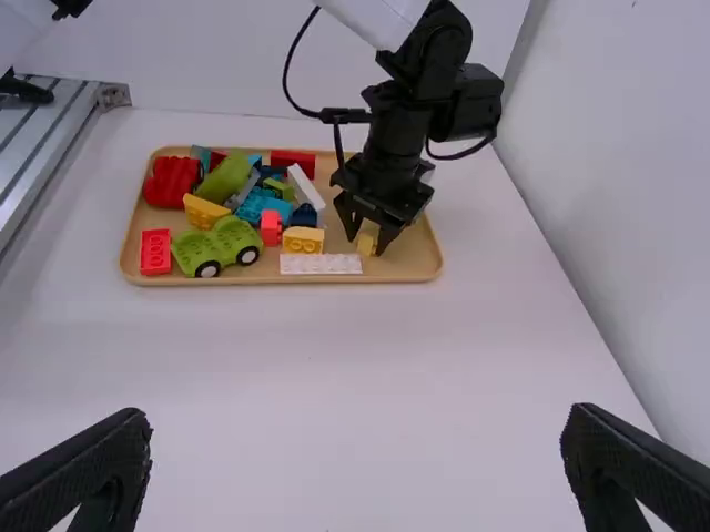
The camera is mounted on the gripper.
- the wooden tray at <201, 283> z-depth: 0.474m.
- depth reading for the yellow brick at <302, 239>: 0.517m.
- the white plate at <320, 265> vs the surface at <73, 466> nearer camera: The surface at <73, 466>.
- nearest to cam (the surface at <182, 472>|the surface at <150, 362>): The surface at <182, 472>.
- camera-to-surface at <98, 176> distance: 0.582m.
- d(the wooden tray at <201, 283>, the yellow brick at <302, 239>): 0.124m.
